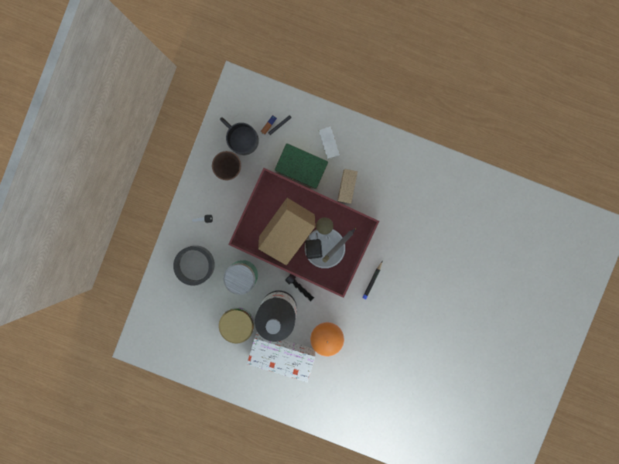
What's the range from the camera to the plug seen at (313, 248)? Answer in feet. Reply in plain English. I'd say 6.6 ft.
What distance is the spot at pixel (273, 294) from the camera at? Answer in feet. Reply in plain English. Close to 6.6 ft.
Depth estimate for the can seen at (241, 277), please. Answer in feet. Reply in plain English. It's 6.5 ft away.
The box seen at (286, 231) to the can seen at (241, 277), how far? Answer in feet. Reply in plain English. I get 0.5 ft.
If I'm looking through this camera, how far away is the box seen at (286, 231)? Answer in feet. Reply in plain English. It's about 6.5 ft away.
